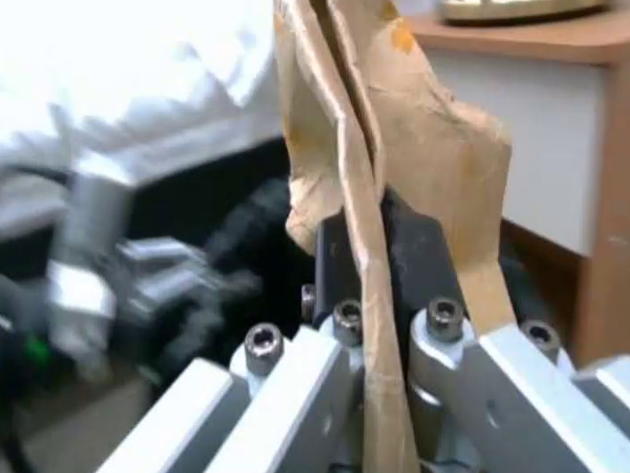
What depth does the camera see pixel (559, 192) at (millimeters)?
443 mm
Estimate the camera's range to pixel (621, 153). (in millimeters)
409 mm
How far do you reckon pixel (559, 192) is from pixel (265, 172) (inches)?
18.9 in
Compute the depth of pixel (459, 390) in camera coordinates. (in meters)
0.084 m
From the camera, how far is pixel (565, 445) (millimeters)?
61 mm
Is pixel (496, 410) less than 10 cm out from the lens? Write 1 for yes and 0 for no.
1
